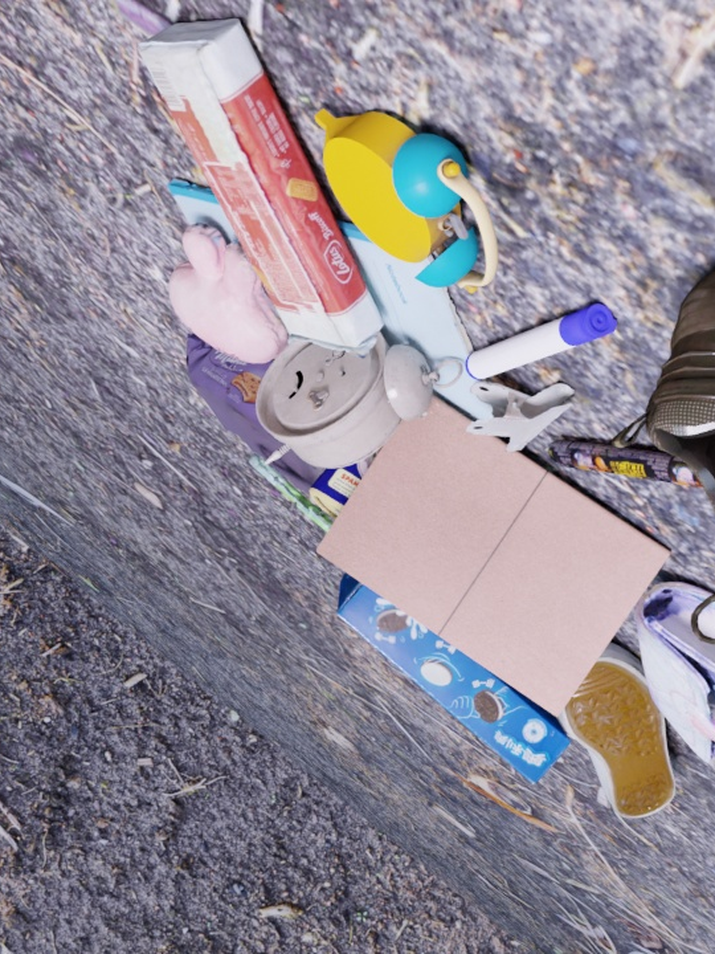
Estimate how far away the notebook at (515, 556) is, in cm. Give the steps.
Endpoints: (370, 464), (616, 634)
True size ≈ 21.2 cm
Size in the image = sqrt((616 - 370)^2 + (634 - 464)^2) = 299 px
Focal length ≈ 1210 px
Distance from the camera = focal length * true size / size in the image = 1210 * 21.2 / 299 = 85.8 cm
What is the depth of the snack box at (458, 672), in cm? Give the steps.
Endpoints: (340, 581), (555, 762)
True size ≈ 26.7 cm
Size in the image = sqrt((555 - 340)^2 + (762 - 581)^2) = 281 px
Distance from the camera = focal length * true size / size in the image = 1210 * 26.7 / 281 = 115.0 cm
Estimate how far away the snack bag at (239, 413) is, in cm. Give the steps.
Endpoints: (192, 334), (311, 486)
True size ≈ 16.5 cm
Size in the image = sqrt((311 - 192)^2 + (486 - 334)^2) = 193 px
Distance from the camera = focal length * true size / size in the image = 1210 * 16.5 / 193 = 103.4 cm
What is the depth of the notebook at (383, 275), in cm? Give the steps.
Endpoints: (168, 189), (489, 408)
True size ≈ 28.0 cm
Size in the image = sqrt((489 - 168)^2 + (408 - 189)^2) = 389 px
Distance from the camera = focal length * true size / size in the image = 1210 * 28.0 / 389 = 87.1 cm
